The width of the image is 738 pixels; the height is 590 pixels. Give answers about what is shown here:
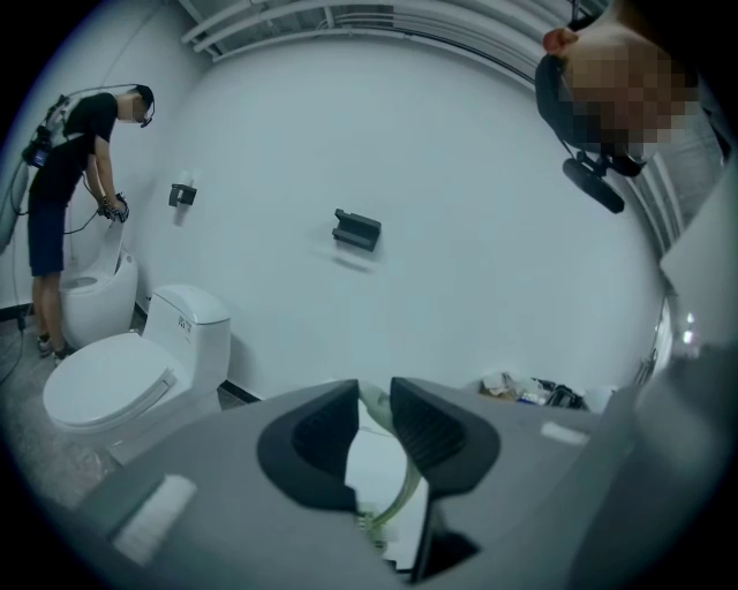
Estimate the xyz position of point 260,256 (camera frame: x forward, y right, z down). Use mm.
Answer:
(701, -514, -168)

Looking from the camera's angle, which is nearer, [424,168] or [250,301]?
[424,168]

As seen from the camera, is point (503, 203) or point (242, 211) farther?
point (242, 211)

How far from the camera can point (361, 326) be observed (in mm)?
709

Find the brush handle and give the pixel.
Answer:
(407, 490)

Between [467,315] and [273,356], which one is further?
[273,356]

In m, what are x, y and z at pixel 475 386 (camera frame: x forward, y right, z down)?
(0.715, 0.501, 0.457)

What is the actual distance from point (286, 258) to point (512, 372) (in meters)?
1.218

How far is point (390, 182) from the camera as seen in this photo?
2.108ft

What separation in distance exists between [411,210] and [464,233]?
240 mm

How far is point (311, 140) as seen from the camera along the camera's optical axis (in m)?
0.630

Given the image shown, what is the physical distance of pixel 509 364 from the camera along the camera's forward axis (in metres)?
0.696

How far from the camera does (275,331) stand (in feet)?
2.403

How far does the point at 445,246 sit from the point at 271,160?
2.972 ft

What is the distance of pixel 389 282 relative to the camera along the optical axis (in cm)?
68.7

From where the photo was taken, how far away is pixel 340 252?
684 mm

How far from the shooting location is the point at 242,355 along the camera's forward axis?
0.760m

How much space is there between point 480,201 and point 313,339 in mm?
949
